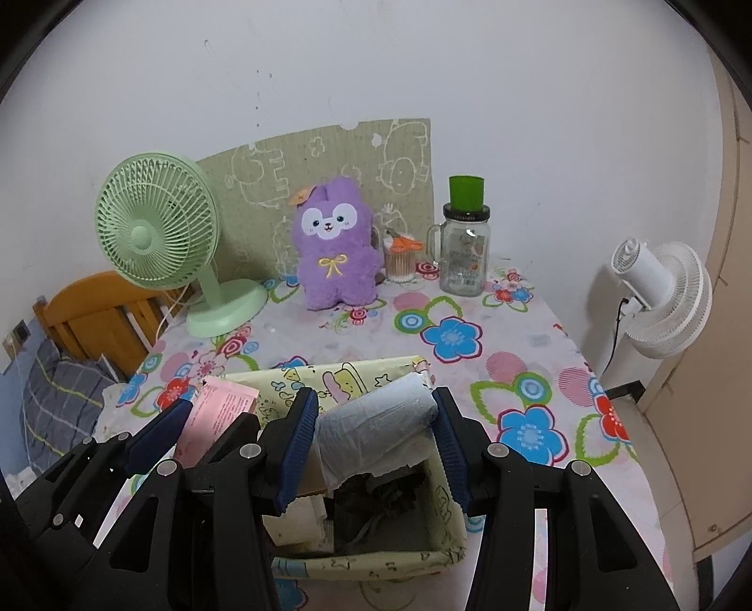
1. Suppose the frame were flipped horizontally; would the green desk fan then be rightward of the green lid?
yes
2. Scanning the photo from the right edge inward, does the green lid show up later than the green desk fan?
no
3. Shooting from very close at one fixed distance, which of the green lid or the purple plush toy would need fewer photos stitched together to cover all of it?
the green lid
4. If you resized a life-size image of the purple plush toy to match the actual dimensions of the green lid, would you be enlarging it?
no
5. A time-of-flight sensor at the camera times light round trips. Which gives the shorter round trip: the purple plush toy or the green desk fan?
the green desk fan
